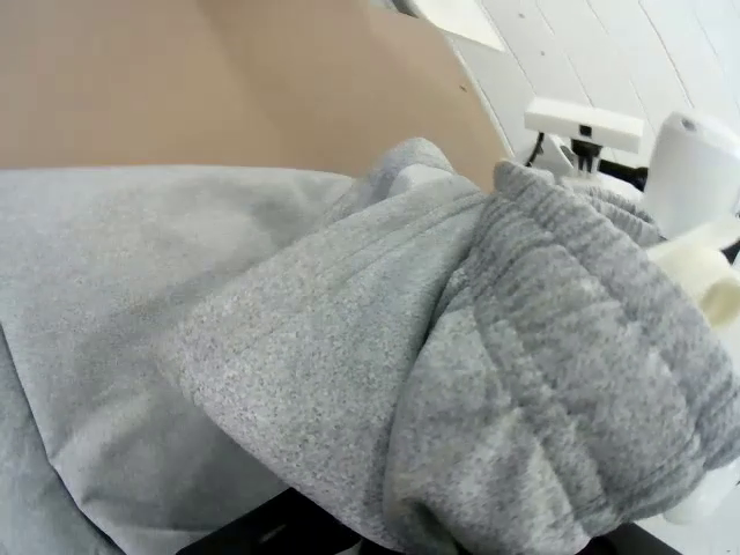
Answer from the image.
1. What's the distance to the point at (x=106, y=283) from the camera position (centimeters)?
17.8
2. Find the distance between the point at (x=339, y=16) and the camera. (in centimeters)
40.4
3. please estimate depth for the point at (x=538, y=414)
(in centimeters)
6.7
4. camera to the point at (x=546, y=374) distance pls
(in centimeters)
6.9
